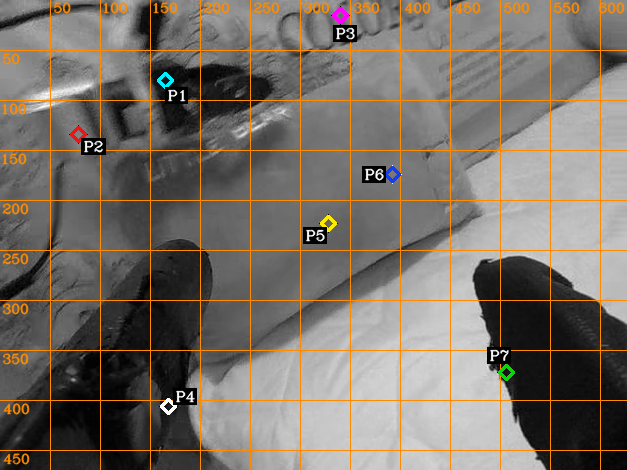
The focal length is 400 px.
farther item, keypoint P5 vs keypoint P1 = keypoint P5
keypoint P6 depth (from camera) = 43.4 cm
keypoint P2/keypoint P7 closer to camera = keypoint P7
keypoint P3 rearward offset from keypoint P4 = 49.5 cm
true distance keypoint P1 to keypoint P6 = 24.4 cm
